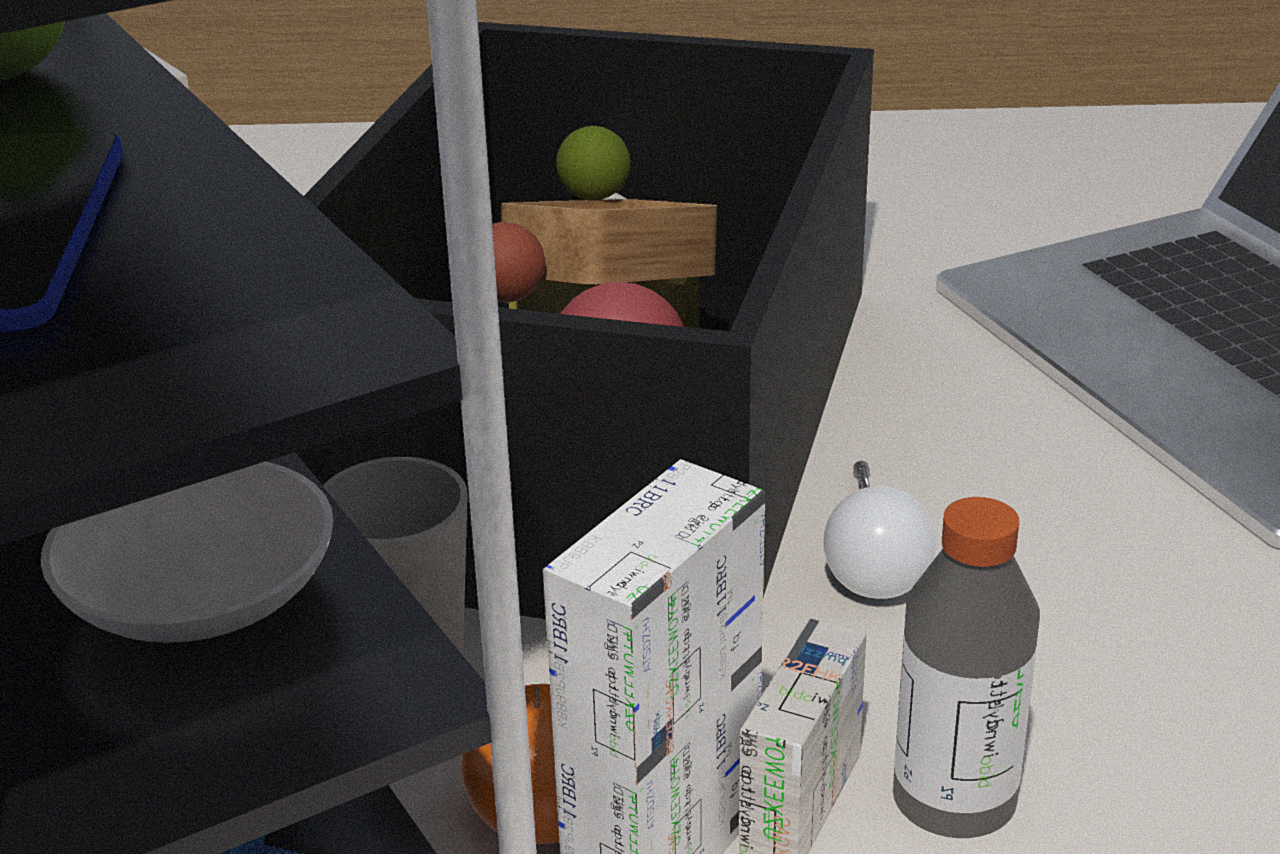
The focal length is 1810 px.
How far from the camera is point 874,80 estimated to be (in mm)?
4035

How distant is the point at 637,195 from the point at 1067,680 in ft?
1.551

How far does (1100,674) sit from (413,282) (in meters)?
0.465

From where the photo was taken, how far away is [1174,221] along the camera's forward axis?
49.47 inches

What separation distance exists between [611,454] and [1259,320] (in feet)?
1.639

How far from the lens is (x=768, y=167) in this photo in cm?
115.6

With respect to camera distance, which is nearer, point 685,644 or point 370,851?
point 685,644

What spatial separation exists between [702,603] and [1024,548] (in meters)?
0.323

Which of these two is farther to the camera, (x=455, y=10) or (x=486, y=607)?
(x=486, y=607)

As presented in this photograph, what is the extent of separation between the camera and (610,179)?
1034 mm

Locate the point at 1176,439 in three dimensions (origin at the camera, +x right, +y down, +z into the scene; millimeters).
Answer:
(303, 7, 1020)

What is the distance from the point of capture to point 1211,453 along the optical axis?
1.007 meters

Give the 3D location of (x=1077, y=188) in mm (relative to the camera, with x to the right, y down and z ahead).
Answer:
(323, -176, 1334)

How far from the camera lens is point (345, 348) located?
559 millimetres

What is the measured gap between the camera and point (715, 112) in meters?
1.145

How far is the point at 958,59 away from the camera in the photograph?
4134 millimetres

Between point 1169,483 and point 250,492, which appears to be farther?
point 1169,483
